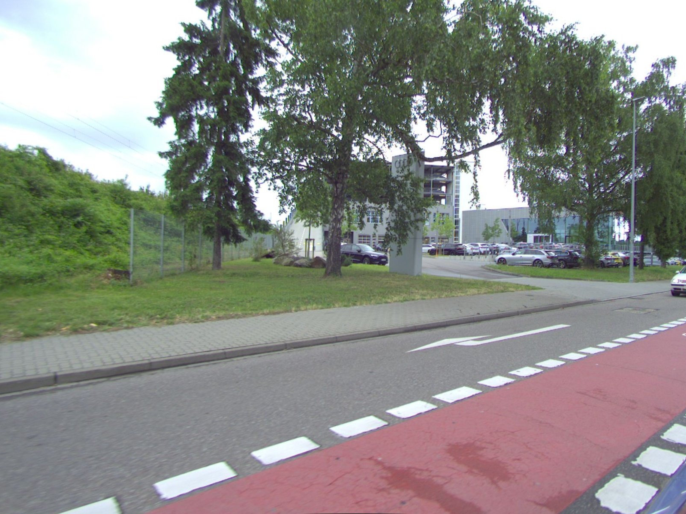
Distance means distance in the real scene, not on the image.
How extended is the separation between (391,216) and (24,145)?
2052 centimetres

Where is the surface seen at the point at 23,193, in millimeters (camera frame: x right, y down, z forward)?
(-15247, -2931, 20858)

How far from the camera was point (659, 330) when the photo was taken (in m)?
8.46

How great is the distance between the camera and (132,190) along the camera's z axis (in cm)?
3845

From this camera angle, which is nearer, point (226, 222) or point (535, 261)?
point (226, 222)

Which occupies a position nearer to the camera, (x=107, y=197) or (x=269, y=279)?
(x=269, y=279)

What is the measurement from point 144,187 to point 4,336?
40238 millimetres

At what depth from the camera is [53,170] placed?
27.8m

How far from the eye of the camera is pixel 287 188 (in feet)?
60.4

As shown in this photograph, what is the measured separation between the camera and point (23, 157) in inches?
959

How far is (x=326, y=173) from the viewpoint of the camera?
1635 centimetres

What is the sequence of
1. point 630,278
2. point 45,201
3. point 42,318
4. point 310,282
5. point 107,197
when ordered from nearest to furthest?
point 42,318, point 310,282, point 45,201, point 630,278, point 107,197

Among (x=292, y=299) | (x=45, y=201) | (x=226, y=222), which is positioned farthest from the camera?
(x=45, y=201)

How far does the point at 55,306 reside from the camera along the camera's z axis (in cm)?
850

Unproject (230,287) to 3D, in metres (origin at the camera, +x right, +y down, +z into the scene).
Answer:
(-3.32, 0.87, 12.68)

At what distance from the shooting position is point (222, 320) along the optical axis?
823cm

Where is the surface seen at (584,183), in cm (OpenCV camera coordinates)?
(1534, -446, 2647)

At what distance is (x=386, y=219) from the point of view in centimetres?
1832

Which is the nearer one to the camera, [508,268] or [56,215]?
[56,215]

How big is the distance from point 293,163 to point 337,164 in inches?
69.4

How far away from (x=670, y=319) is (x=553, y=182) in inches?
831

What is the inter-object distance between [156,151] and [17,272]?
27.1ft

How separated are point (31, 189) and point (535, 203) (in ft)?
97.8
